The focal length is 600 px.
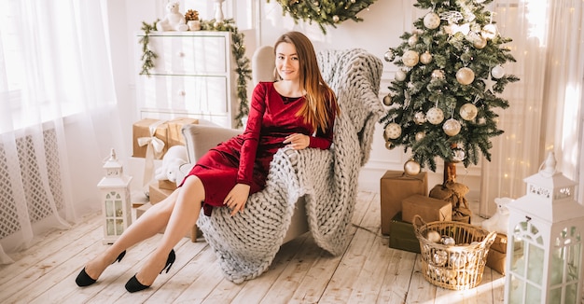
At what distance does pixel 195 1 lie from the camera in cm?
428

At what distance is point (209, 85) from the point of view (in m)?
3.83

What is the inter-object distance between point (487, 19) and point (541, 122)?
0.78 m

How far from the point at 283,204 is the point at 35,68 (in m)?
1.63

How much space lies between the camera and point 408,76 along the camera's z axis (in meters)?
3.15

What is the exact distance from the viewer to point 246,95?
12.9 ft

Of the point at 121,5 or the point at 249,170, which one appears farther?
the point at 121,5

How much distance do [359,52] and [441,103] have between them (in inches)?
19.6

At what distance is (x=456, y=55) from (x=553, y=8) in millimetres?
639

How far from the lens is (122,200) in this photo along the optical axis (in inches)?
123

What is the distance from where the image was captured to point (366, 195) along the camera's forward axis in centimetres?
412

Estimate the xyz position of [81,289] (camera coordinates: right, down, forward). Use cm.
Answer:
(-94, 62, 269)

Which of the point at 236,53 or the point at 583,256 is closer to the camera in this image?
the point at 583,256

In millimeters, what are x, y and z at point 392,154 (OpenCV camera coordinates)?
(688, 16, 4121)

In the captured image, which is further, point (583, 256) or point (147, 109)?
point (147, 109)

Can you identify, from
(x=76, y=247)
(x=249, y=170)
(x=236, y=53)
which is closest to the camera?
(x=249, y=170)

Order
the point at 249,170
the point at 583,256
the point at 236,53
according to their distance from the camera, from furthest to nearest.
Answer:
1. the point at 236,53
2. the point at 249,170
3. the point at 583,256

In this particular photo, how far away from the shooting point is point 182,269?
9.49 feet

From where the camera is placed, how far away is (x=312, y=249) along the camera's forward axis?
3154 millimetres

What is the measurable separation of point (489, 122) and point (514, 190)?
67cm

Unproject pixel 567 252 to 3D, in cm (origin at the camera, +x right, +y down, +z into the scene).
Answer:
(95, 35, 207)

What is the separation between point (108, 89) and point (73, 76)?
36 centimetres

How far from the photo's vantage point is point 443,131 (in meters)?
3.07
